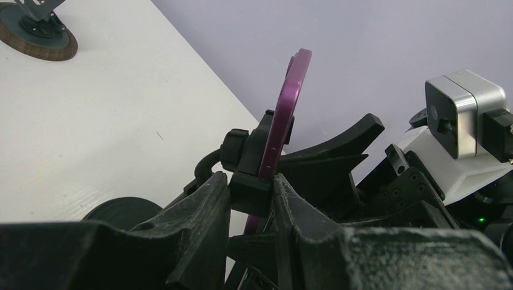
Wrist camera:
### I need to know whether the purple-edged phone near (300,60) is less than 6 inches from the hand's fingertips.
Yes.

